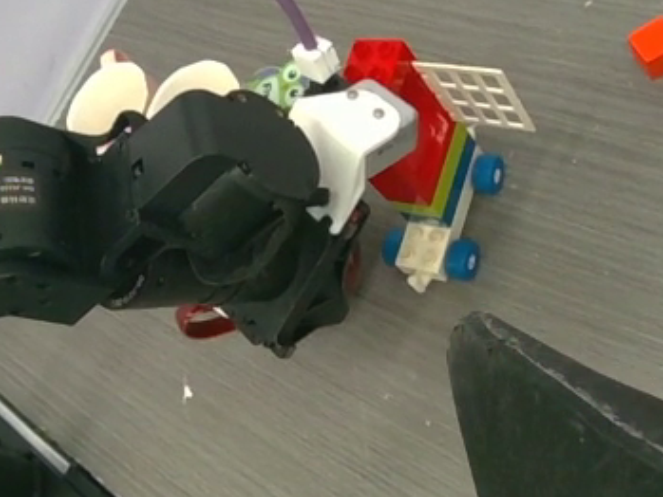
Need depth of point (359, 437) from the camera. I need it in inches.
Point (359, 437) sits about 22.6 in away.
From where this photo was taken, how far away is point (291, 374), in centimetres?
Somewhere near 61.3 cm.
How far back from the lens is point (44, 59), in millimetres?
Depth: 899 mm.
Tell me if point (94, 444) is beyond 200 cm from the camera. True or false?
false
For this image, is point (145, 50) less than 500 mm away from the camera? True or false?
false
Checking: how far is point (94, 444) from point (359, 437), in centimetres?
Estimated: 24.0 cm.
